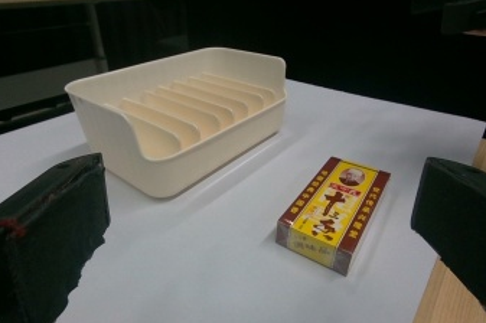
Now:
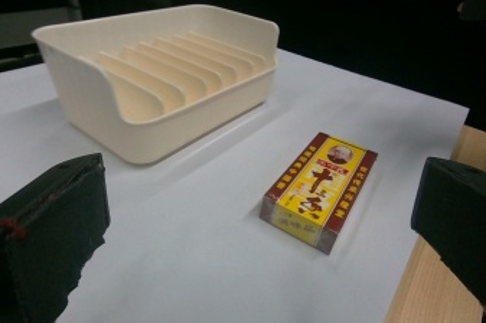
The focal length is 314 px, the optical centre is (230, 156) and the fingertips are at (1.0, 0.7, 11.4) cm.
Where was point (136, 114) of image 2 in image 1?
[155, 152]
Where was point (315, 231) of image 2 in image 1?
[329, 252]
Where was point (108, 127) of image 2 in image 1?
[131, 165]
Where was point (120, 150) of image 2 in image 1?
[143, 186]
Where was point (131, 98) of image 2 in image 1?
[151, 138]
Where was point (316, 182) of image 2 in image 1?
[329, 205]
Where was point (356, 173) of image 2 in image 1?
[369, 194]
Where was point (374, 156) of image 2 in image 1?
[386, 176]
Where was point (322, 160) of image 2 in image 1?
[334, 183]
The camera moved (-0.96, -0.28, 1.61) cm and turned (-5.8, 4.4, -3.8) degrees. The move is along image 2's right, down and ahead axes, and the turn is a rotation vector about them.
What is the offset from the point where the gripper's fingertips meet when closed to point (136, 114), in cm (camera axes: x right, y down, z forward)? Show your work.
Match in image 1: (155, 152)
Lens distortion: small
With the camera's turn undone = (155, 152) rotated by (5.8, -4.4, 3.8) degrees = (130, 114)
Shift in x = 130 − 136 = -6 px, too small to triangulate
Depth ≈ 29.0 cm
Right of the camera = (x − centre x) × depth / focal length = (136 − 230) × 29.0 / 314 = -8.7 cm
Down from the camera = (y − centre y) × depth / focal length = (114 − 156) × 29.0 / 314 = -3.9 cm
From the fingertips = (right, down, depth) − fingertips = (-8.7, -3.9, 29.0) − (1.0, 0.7, 11.4) = (-9.7, -4.6, 17.6) cm
Is that point where the fingertips would close? no
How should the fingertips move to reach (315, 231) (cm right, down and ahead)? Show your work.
Match in image 1: (329, 252)
Lens distortion: small
With the camera's turn undone = (329, 252) rotated by (5.8, -4.4, 3.8) degrees = (296, 222)
Shift in x = 296 − 315 = -19 px
Pixels from centre = 296 − 230 = 66 px
Depth = (focal length × move right − pixels from centre × move ahead) / shift = (314 × (-0.96) − 66 × 1.61) / (-19) = (-301.44 − 106.26) / (-19) = -407.7 / (-19) = 21.5 cm
Right of the camera = (x − centre x) × depth / focal length = (315 − 230) × 21.5 / 314 = 5.8 cm
Down from the camera = (y − centre y) × depth / focal length = (231 − 156) × 21.5 / 314 = 5.1 cm
From the fingertips = (right, down, depth) − fingertips = (5.8, 5.1, 21.5) − (1.0, 0.7, 11.4) = (4.8, 4.4, 10.1) cm
Is that point where the fingertips would close? no
